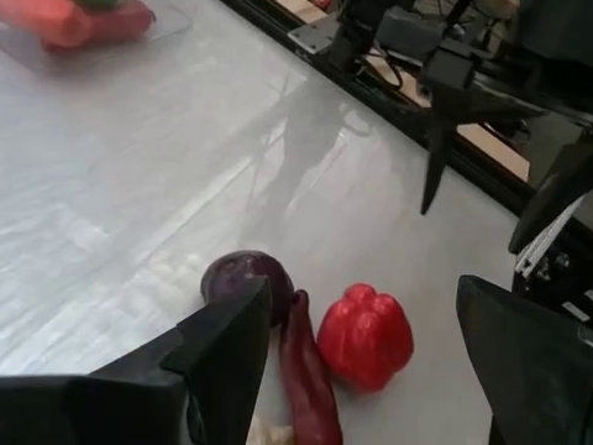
Distance of the red bell pepper at x=363, y=336 from camera < 0.44 meters?
yes
From the viewpoint of this shot, is the spot at x=82, y=68 under 0.8 meters away?
yes
Checking: how far is the spot at x=279, y=234 from my camera right now, in meters? Number only.
0.395
Could you tell me how far apart the red bell pepper at x=363, y=336 and the spot at x=521, y=293 really are, in meters? Number only.
0.313
Say whether the spot at x=285, y=161 is located less than 0.19 meters from the camera that shot this.
no
What's the camera's distance to the spot at x=240, y=261, in meters? Number only.
0.298
